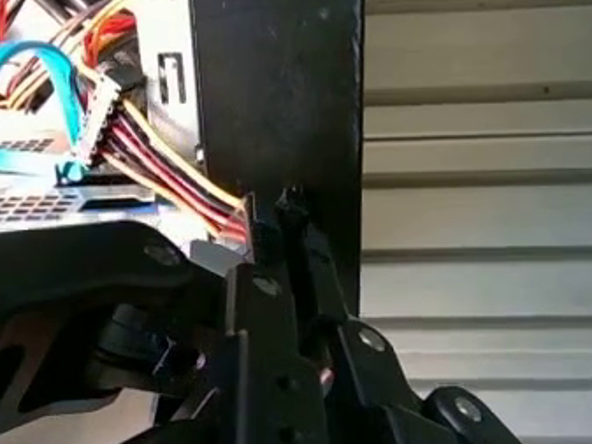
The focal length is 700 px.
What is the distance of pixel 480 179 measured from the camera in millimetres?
347

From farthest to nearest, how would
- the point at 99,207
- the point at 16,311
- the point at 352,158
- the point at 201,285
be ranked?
1. the point at 99,207
2. the point at 352,158
3. the point at 201,285
4. the point at 16,311

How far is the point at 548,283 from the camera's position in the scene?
1.207ft

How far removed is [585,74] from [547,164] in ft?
0.14

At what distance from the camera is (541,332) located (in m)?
0.38

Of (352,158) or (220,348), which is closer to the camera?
(220,348)

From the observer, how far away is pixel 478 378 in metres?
0.39

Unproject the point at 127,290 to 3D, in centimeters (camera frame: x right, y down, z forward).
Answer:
(-2.6, 1.0, 10.3)

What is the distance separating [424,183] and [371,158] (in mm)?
29

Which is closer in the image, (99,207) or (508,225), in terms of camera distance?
(99,207)

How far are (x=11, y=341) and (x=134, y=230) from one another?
0.112 ft

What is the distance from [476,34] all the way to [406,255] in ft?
0.35

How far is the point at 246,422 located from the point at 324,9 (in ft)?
0.31

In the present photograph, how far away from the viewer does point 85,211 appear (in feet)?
0.73

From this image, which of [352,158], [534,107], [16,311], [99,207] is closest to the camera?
[16,311]

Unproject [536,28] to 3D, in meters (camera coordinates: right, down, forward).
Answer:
(0.103, -0.082, 0.322)

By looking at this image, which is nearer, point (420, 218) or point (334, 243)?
point (334, 243)

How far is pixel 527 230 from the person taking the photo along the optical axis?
1.171 ft

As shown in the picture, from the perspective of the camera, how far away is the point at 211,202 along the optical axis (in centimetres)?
16.1

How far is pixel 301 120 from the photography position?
0.506 feet

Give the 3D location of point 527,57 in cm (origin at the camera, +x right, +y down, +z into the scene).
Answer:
(10.1, -7.2, 32.7)

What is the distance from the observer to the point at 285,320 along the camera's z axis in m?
0.12

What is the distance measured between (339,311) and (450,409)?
0.03 meters
